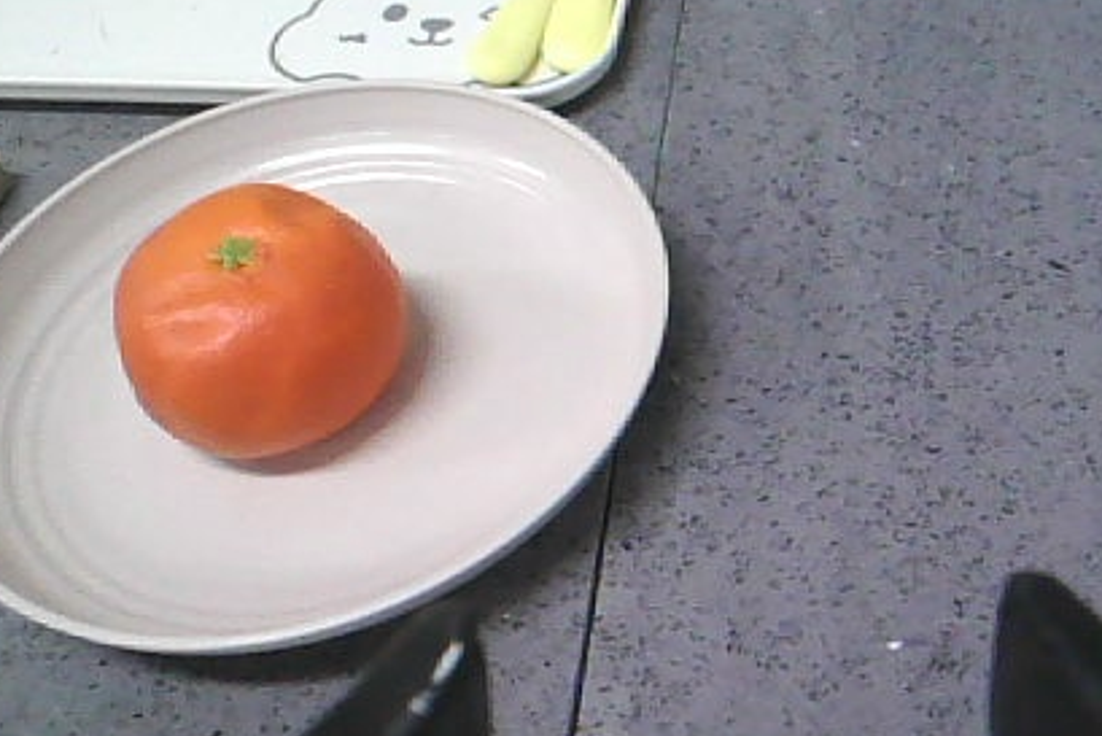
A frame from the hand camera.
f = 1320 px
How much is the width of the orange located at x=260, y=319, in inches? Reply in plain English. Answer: The estimated width of the orange located at x=260, y=319 is 3 in.
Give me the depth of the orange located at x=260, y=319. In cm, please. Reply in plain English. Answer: Relative to the camera, the orange located at x=260, y=319 sits at a depth of 33 cm.
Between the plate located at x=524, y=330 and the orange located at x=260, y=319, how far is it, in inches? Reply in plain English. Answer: The straight-line distance between the orange located at x=260, y=319 and the plate located at x=524, y=330 is 3 in.
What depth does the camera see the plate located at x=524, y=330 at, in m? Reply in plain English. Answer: Seen from the camera, the plate located at x=524, y=330 lies at a depth of 0.37 m.
